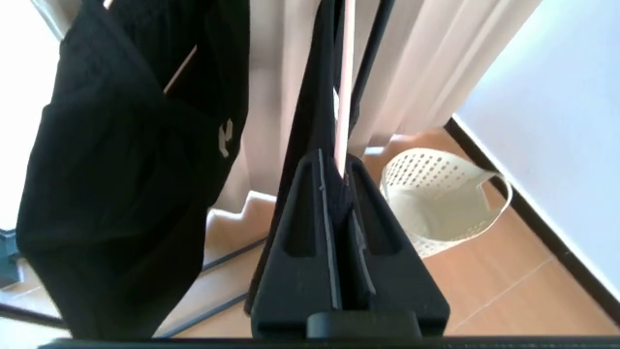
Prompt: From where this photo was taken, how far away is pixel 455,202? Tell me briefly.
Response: The camera sees pixel 455,202 at a depth of 1263 mm.

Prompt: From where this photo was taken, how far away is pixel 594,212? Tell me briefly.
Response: The camera sees pixel 594,212 at a depth of 1157 mm.

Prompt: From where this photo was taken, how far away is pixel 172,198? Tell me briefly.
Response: The camera sees pixel 172,198 at a depth of 319 mm.

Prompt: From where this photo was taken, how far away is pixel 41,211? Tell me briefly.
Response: The camera sees pixel 41,211 at a depth of 231 mm.

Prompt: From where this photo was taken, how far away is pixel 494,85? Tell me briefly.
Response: The camera sees pixel 494,85 at a depth of 1336 mm.

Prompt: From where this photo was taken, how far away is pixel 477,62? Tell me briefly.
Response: The camera sees pixel 477,62 at a depth of 1229 mm.

